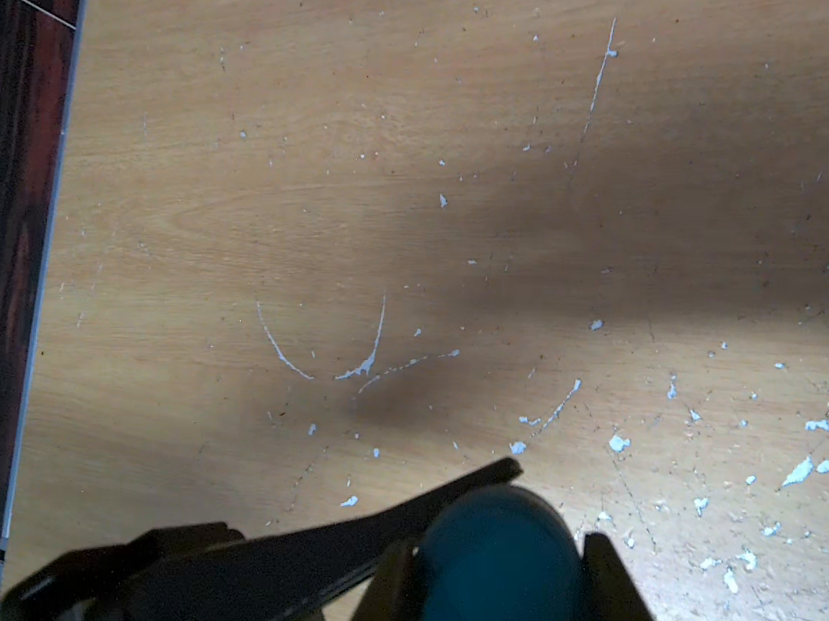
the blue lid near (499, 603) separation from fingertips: 1.2 centimetres
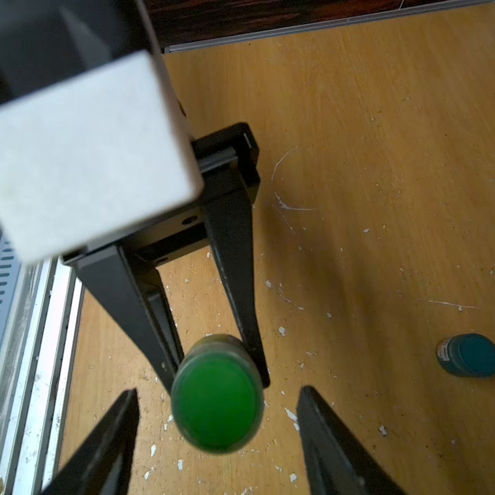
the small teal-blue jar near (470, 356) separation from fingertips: 26.5 centimetres
